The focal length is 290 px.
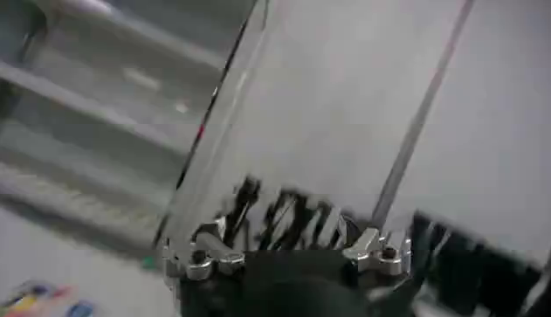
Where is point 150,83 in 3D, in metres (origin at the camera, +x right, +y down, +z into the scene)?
(-0.612, -0.367, 1.423)

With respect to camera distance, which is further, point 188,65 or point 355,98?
point 355,98

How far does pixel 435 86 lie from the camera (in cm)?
166.4

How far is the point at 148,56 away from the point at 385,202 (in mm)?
1402

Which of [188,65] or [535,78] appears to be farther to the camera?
[535,78]

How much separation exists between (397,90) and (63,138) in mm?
1786

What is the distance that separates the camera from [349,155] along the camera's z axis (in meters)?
1.72

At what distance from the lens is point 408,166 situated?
1.59 m

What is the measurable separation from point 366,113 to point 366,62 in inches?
11.30

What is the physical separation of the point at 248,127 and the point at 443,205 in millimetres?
1125

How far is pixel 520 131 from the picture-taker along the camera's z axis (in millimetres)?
1714

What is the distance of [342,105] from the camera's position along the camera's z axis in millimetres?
1669

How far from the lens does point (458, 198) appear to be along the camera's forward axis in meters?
1.52

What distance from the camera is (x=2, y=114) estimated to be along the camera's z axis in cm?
135.3

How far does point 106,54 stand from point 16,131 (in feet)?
1.76

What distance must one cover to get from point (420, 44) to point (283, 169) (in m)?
1.05

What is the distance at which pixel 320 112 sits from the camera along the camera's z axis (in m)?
1.67

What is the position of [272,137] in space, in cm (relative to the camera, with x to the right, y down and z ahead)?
(-2.0, -11.8, 164.9)

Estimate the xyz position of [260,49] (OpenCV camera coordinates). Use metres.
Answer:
(-0.081, -0.590, 1.577)

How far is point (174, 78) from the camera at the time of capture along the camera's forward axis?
1429 mm
